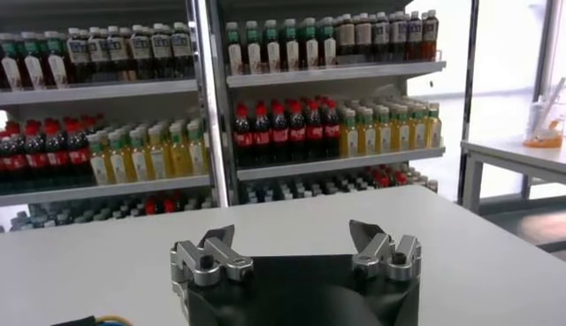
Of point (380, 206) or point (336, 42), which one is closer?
point (380, 206)

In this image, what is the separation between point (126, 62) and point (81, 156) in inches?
15.11

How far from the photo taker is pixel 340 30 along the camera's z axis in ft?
3.714

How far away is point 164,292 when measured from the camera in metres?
0.374

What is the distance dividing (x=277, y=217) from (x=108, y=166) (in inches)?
33.43

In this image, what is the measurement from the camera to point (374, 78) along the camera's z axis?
1500 mm

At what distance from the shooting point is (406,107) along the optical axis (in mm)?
1203

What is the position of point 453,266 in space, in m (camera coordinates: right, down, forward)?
(0.221, 0.132, 0.386)

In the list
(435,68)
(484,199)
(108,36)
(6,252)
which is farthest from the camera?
(484,199)

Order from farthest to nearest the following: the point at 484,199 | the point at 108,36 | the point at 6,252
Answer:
the point at 484,199 → the point at 108,36 → the point at 6,252

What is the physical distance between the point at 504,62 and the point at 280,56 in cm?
157.0

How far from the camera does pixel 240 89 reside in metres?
1.392

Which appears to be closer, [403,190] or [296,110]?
[403,190]

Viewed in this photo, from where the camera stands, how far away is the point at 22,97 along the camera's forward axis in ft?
3.316

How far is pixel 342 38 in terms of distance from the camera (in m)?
1.141

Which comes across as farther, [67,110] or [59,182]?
[67,110]

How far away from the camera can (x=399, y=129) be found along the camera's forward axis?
47.33 inches

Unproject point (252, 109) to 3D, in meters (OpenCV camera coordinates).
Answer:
(-0.164, -0.274, 1.413)

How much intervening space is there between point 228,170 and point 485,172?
74.65 inches

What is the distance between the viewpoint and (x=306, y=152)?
119.2 centimetres

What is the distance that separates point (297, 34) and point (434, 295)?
1041mm

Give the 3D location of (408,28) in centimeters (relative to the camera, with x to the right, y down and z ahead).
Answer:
(48.3, -54.6, 115.8)

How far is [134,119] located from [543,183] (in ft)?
8.942
